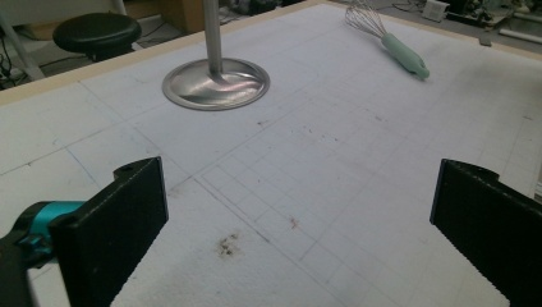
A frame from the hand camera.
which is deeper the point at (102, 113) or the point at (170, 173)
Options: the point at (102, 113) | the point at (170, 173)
the point at (102, 113)
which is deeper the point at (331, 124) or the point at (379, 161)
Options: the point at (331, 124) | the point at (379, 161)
the point at (331, 124)
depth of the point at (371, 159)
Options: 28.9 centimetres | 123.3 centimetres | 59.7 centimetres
28.9 centimetres
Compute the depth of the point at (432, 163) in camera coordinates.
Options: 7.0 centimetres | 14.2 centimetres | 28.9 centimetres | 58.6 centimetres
28.9 centimetres
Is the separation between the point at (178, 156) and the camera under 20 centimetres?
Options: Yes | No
No
